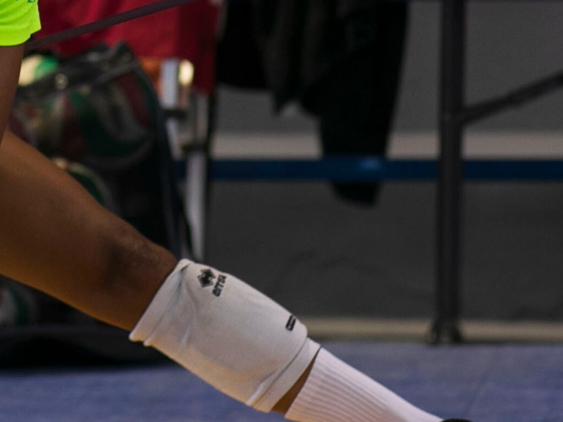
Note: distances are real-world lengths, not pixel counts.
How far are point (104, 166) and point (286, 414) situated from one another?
115 inches

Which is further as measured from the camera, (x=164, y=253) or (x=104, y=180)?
(x=104, y=180)

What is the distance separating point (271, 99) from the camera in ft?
39.1

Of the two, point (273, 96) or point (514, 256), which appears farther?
point (514, 256)

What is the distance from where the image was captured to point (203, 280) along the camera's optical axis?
4642mm

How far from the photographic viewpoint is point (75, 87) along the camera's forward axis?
767cm

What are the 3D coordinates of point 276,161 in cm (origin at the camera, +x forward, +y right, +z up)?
(871, -1, 13)

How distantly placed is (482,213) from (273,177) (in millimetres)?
3427

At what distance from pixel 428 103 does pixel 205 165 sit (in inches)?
143

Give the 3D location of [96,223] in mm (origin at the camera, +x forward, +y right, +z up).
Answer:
(4591, -261, -17)

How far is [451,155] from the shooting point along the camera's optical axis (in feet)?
26.8

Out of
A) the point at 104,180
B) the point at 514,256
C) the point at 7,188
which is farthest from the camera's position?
the point at 514,256

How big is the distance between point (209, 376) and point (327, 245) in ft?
25.0

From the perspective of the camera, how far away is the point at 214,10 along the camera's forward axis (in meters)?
8.91

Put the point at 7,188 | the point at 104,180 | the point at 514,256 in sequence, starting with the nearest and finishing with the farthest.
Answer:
the point at 7,188
the point at 104,180
the point at 514,256

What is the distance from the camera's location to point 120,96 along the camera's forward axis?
7.65 meters

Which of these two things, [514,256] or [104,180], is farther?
[514,256]

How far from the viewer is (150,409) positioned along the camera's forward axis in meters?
6.49

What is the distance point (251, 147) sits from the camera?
1045 centimetres

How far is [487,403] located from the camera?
21.4ft

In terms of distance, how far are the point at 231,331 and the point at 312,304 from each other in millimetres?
7641

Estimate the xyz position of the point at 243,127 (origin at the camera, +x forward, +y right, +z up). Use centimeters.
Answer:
(1241, -15, 32)

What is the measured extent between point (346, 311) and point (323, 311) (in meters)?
0.09
